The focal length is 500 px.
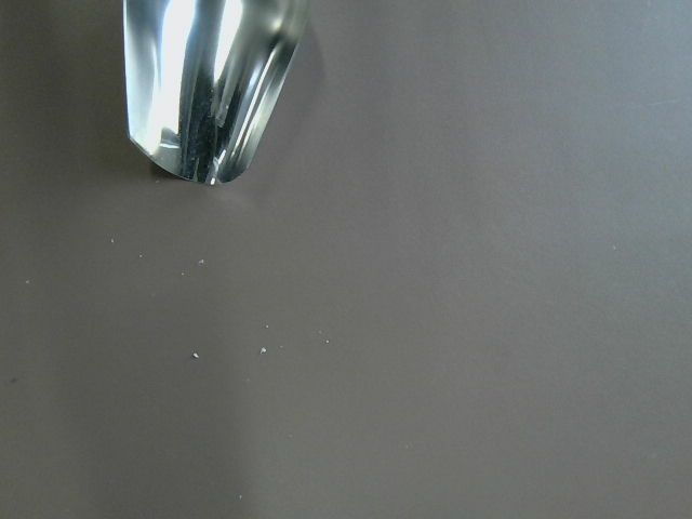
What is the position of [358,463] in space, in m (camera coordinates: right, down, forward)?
(0.007, 0.123, 0.298)

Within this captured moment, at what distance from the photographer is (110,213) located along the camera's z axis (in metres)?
0.295

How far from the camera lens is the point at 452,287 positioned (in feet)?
0.990

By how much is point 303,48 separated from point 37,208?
183 millimetres

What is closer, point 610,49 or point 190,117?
point 190,117

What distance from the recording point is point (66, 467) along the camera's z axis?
292 millimetres

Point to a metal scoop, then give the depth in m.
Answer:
(212, 85), 0.277 m

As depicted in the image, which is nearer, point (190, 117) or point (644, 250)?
point (190, 117)

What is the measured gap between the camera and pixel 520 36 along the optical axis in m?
0.304

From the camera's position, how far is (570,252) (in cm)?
30.4

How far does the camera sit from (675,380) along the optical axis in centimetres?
30.6

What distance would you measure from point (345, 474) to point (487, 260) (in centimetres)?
15.4

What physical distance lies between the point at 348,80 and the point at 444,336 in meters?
0.164

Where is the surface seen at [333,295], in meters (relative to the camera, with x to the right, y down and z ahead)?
(-0.008, 0.023, 0.299)

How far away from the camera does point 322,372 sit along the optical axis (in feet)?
0.979

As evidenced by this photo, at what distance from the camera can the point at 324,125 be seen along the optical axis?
0.299 metres

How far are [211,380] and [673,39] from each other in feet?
1.152
